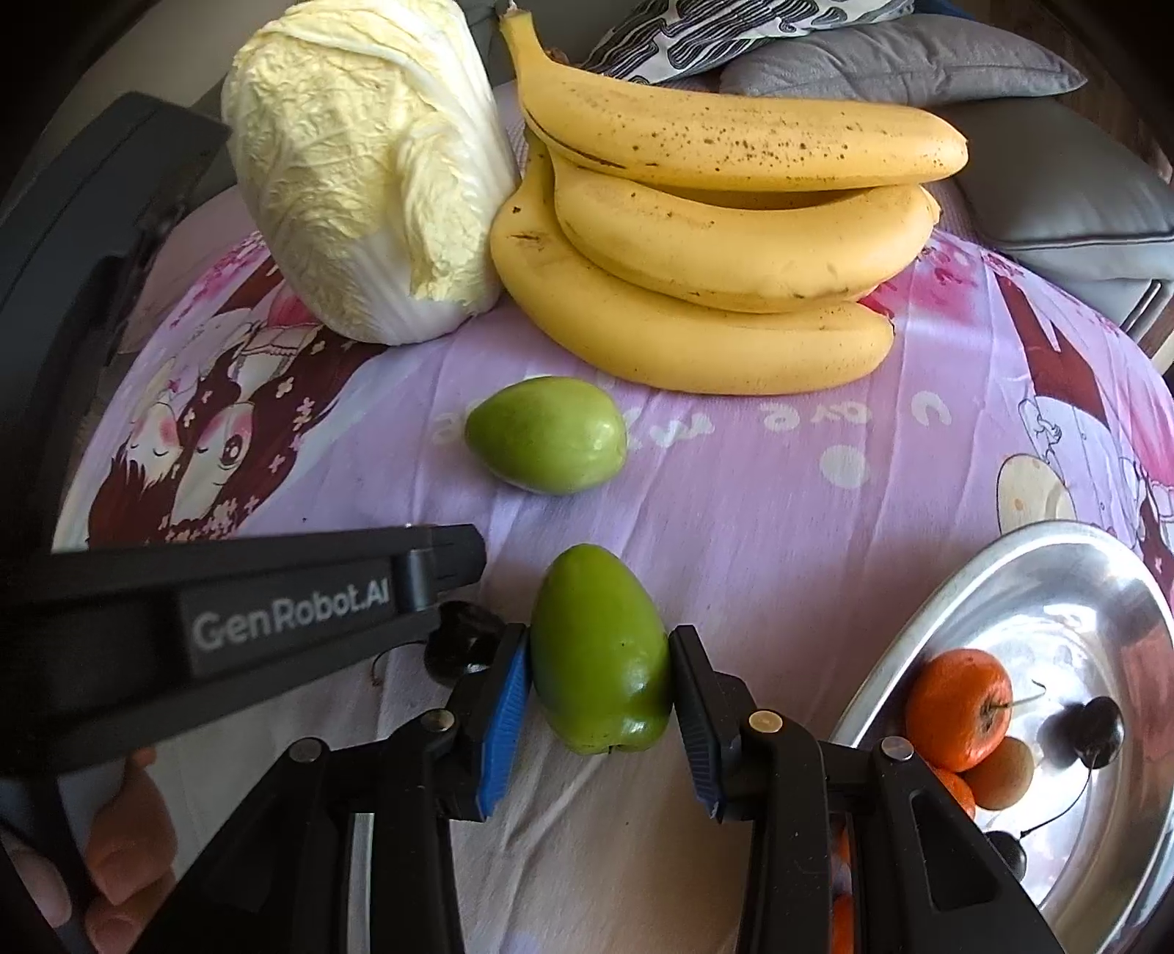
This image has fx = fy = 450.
(1) Once the picture is rotated 180 degrees, which would have the smaller top-origin y pixel value, the napa cabbage or the green oval fruit at pixel <599, 652>?
Solution: The green oval fruit
(2) If a detector's box for the napa cabbage landed squarely on the orange fruit at pixel <952, 704>, is the box displaced to the right or left of where it belongs?
Solution: Right
(3) Reading the photo row by row from the top, which of the napa cabbage or the orange fruit at pixel <952, 704> would you reach first?
Solution: The napa cabbage
(4) After releasing the napa cabbage, which way in the camera image should the wrist move to get to the orange fruit at pixel <952, 704>, right or left?
Solution: Right
